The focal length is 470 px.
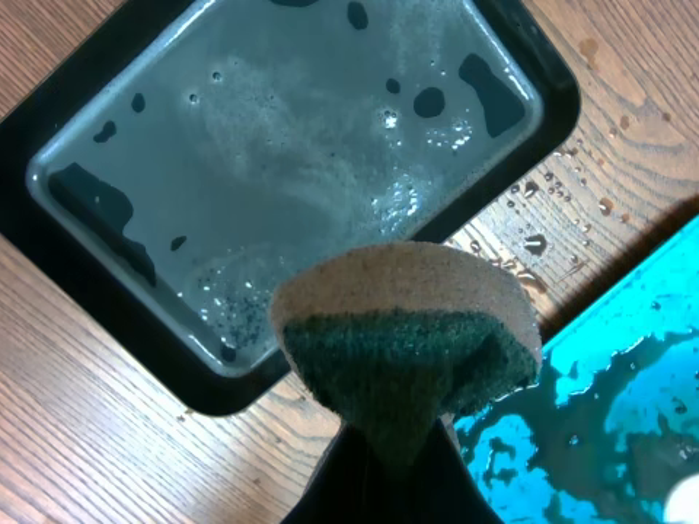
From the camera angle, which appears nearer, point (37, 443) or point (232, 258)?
point (232, 258)

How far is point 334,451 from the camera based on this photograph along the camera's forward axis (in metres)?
0.073

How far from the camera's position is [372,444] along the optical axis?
2.93 inches

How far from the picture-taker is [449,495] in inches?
2.33

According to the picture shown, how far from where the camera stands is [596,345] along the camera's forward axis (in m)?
0.294

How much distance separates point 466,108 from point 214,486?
0.954 ft

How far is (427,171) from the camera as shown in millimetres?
271

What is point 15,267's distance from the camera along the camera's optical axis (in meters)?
0.292

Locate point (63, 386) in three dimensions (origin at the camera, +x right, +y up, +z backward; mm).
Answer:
(-177, -77, -308)

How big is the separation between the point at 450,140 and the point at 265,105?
0.105 metres

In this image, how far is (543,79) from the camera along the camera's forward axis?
0.247 metres

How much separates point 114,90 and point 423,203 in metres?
0.179

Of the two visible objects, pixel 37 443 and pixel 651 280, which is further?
pixel 37 443

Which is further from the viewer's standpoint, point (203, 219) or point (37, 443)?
point (37, 443)

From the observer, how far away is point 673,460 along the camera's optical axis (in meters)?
0.310

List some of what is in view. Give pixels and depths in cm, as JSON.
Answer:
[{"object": "sponge", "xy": [412, 342], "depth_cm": 7.4}]

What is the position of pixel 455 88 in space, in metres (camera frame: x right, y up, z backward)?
(0.059, 0.098, -0.261)

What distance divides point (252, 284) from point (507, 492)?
224 mm
